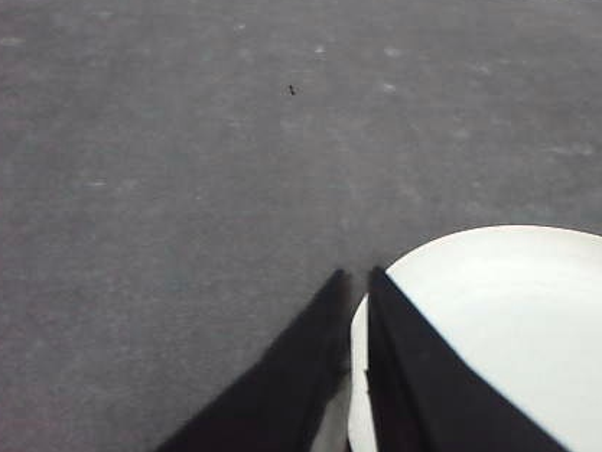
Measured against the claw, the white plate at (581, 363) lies right.
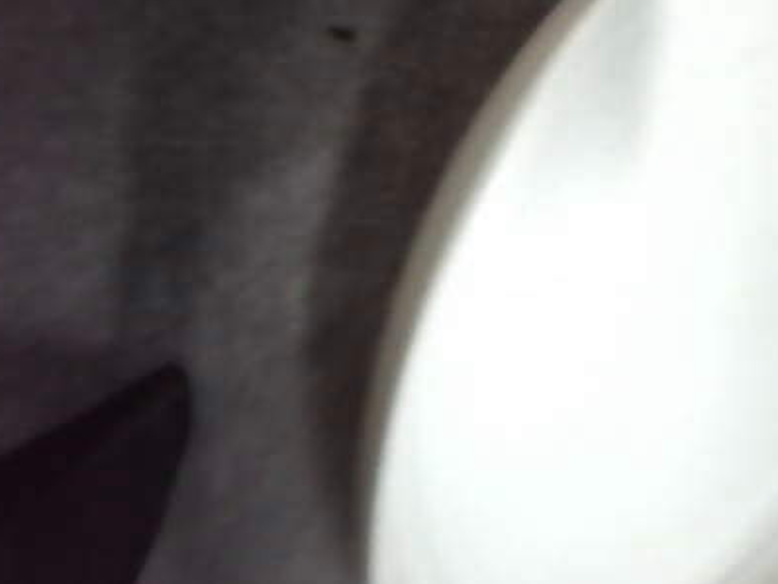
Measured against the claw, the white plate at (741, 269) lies right.
